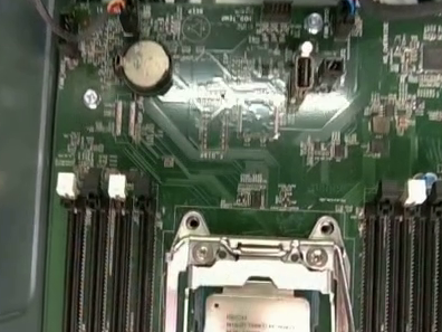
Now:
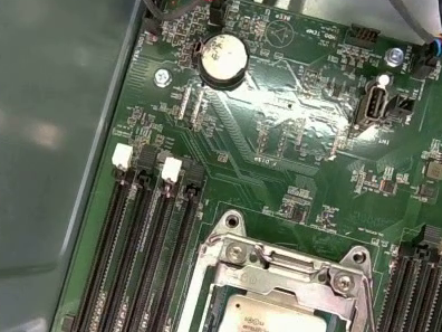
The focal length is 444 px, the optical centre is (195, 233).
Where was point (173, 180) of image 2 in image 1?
[122, 196]
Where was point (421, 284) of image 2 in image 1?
[394, 240]
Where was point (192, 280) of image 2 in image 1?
[167, 289]
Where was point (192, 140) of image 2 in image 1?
[135, 152]
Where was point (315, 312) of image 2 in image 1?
[295, 293]
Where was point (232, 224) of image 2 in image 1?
[194, 225]
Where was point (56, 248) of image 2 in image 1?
[25, 291]
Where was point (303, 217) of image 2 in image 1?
[261, 202]
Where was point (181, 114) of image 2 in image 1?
[118, 130]
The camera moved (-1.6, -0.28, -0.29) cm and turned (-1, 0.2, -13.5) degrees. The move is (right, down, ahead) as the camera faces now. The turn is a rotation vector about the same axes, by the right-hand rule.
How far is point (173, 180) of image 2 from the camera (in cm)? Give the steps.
Match in image 1: (122, 196)
Lens distortion: small
Without the rotation = (122, 196) rotated by (1, -0.2, 13.5) degrees = (132, 172)
Disparity in x = 132 - 173 = -41 px
Pixels from centre = 132 - 195 = -63 px
Depth = (focal length * move right - pixels from centre * move ahead) / disparity = (444 * (-1.6) - (-63) * (-0.29)) / (-41) = (-710.4 - 18.27) / (-41) = -728.67 / (-41) = 17.8 cm
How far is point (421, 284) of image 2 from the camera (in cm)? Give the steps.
Match in image 1: (394, 240)
Lens distortion: small
Without the rotation = (394, 240) rotated by (1, -0.2, 13.5) degrees = (386, 278)
Disparity in x = 386 - 421 = -35 px
Pixels from centre = 386 - 195 = 191 px
Depth = (focal length * move right - pixels from centre * move ahead) / disparity = (444 * (-1.6) - 191 * (-0.29)) / (-35) = (-710.4 - (-55.39)) / (-35) = -655.01 / (-35) = 18.7 cm
